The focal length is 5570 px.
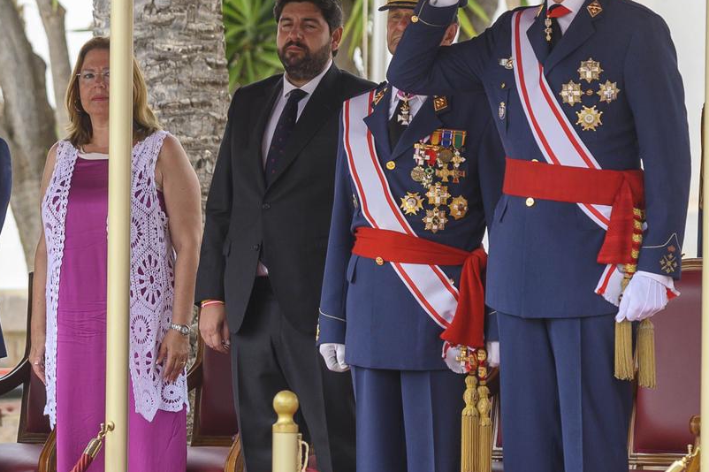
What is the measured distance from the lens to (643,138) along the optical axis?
1314cm

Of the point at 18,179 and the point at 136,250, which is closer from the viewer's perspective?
the point at 136,250

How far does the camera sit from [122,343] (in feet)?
44.6

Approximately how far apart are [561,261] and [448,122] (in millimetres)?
1111

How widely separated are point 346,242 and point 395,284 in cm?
47

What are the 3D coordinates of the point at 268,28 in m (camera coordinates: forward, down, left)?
(32.17, -1.20, 0.50)

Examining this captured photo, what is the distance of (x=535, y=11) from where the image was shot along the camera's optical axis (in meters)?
13.6

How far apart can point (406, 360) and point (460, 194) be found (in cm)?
46

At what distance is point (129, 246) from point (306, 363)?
1709mm

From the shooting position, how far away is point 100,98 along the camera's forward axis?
1564 cm

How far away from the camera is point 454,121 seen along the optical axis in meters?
14.3

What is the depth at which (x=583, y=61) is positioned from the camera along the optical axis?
13.3 meters

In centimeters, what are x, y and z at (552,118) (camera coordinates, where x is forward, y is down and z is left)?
(1341, -28, -47)

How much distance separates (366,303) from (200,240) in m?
1.66

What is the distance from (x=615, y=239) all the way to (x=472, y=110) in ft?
3.95

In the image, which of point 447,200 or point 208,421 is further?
point 208,421

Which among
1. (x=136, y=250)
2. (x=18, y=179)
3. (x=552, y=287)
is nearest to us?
(x=552, y=287)

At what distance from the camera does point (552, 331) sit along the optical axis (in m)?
13.4

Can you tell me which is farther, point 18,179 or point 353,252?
point 18,179

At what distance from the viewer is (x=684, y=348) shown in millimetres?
15192

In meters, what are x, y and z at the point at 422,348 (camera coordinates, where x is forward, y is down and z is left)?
(14.17, 0.29, -0.17)

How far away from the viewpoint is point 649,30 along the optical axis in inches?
524

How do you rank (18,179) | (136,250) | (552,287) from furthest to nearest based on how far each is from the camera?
(18,179)
(136,250)
(552,287)
